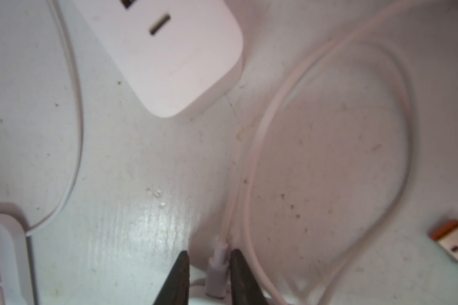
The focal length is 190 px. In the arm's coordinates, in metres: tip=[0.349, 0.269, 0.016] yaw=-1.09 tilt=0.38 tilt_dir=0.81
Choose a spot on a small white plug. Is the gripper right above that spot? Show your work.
Small white plug: at (217, 272)
Where the gripper would land: (213, 259)
Gap right in the image ~ 0.003 m
Gap up in the image ~ -0.006 m
Image right, in the arm's axes = (cos(yaw), sin(yaw)) = (cos(-1.09), sin(-1.09)) = (0.462, -0.887)
Image up, in the arm's axes = (-sin(yaw), cos(yaw)) = (0.887, 0.462)
Move = gap right * image right + gap up * image up = 0.003 * (0.462, -0.887) + (-0.006) * (0.887, 0.462) = (-0.004, -0.005) m
Goal = tip + move = (0.349, 0.269) + (-0.004, -0.005) = (0.345, 0.264) m
Length of the move = sqrt((-0.004)**2 + (-0.005)**2) = 0.006 m
Lined up (within 0.02 m)? 0.006 < 0.02, so yes
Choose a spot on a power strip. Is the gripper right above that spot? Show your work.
Power strip: at (178, 63)
Where the gripper would land: (213, 259)
Gap right in the image ~ -0.009 m
Gap up in the image ~ 0.082 m
Image right, in the arm's axes = (cos(yaw), sin(yaw)) = (cos(-1.09), sin(-1.09)) = (0.462, -0.887)
Image up, in the arm's axes = (-sin(yaw), cos(yaw)) = (0.887, 0.462)
Move = gap right * image right + gap up * image up = -0.009 * (0.462, -0.887) + 0.082 * (0.887, 0.462) = (0.069, 0.046) m
Goal = tip + move = (0.349, 0.269) + (0.069, 0.046) = (0.418, 0.315) m
Length of the move = sqrt(0.069**2 + 0.046**2) = 0.083 m
Lined up (within 0.02 m)? 0.083 >= 0.02, so no
